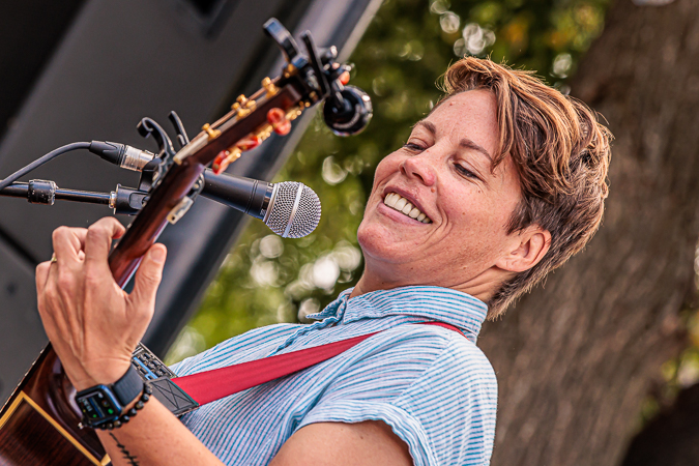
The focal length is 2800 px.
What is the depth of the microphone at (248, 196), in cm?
260.2
